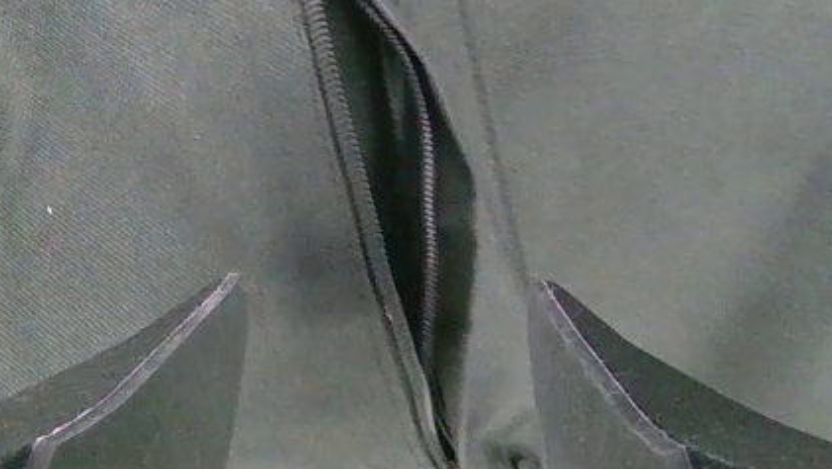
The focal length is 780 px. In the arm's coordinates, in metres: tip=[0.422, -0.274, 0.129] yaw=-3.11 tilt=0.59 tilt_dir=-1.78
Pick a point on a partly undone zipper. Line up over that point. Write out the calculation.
Partly undone zipper: pixel (412, 357)
Spot straight below the gripper: (367, 232)
Offset right in the picture ~ 0.011 m
Offset up in the picture ~ -0.034 m
Picture right, in the arm's axes = (cos(yaw), sin(yaw)) = (cos(-3.11), sin(-3.11)) = (-1.000, -0.032)
Picture up, in the arm's axes = (-sin(yaw), cos(yaw)) = (0.032, -1.000)
Move = offset right * picture right + offset up * picture up = 0.011 * (-1.000, -0.032) + (-0.034) * (0.032, -1.000) = (-0.012, 0.034) m
Goal = tip + move = (0.422, -0.274) + (-0.012, 0.034) = (0.410, -0.240) m
Distance to move = sqrt((-0.012)**2 + 0.034**2) = 0.036 m
Lined up already (within 0.02 m)? 0.036 >= 0.02, so no
